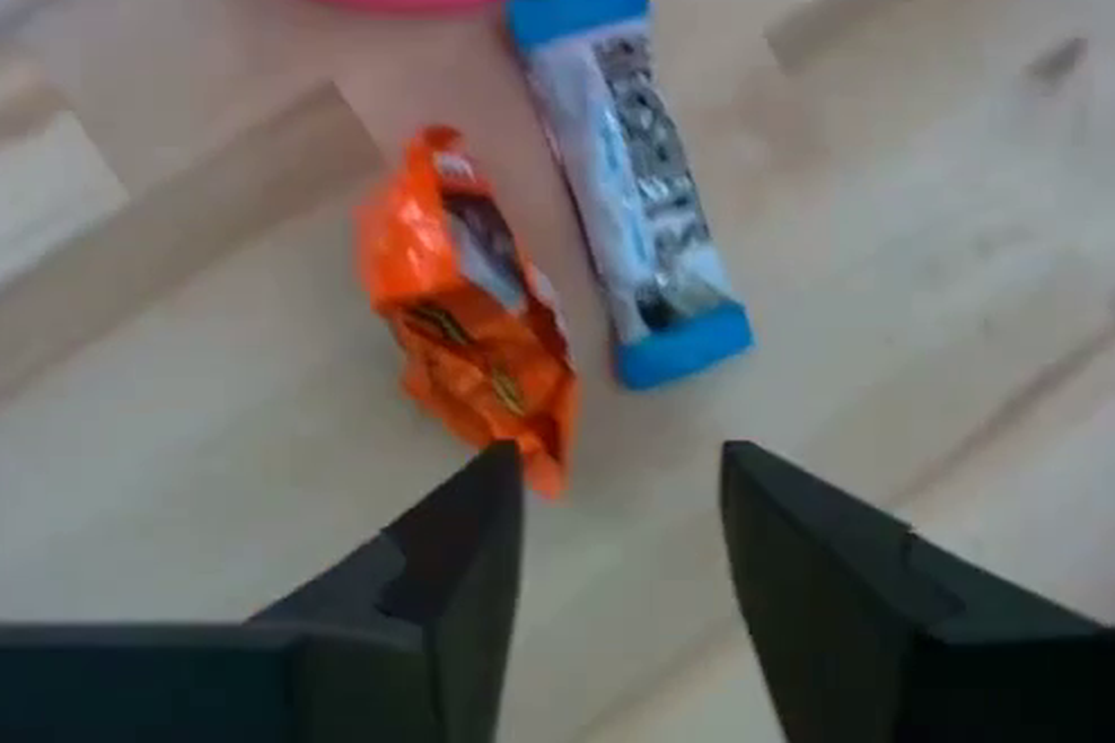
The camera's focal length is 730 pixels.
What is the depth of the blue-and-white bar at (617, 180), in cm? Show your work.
Actual span ≈ 2.8 cm
Edge pixels: (573, 194), (687, 159)
Span in pixels = sqrt((687 - 573)^2 + (194 - 159)^2) = 119 px
Depth = focal length * actual span / span in pixels = 730 * 2.8 / 119 = 17.2 cm
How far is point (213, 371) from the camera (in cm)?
16.7
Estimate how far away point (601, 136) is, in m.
0.166
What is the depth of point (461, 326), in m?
0.147
